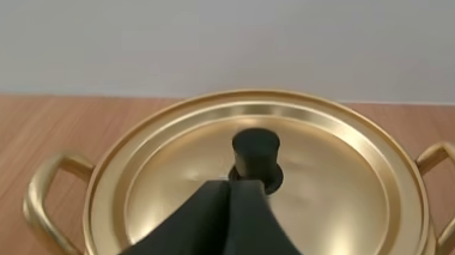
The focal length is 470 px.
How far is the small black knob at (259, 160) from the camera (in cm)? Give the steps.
Real span ≈ 1.9 cm
Edge pixels: (235, 162), (276, 159)
Span in pixels = sqrt((276 - 235)^2 + (162 - 159)^2) = 41 px
Distance = focal length * real span / span in pixels = 470 * 1.9 / 41 = 21.8 cm
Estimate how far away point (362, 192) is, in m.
0.232
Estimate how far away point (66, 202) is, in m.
0.317
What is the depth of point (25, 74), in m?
0.431
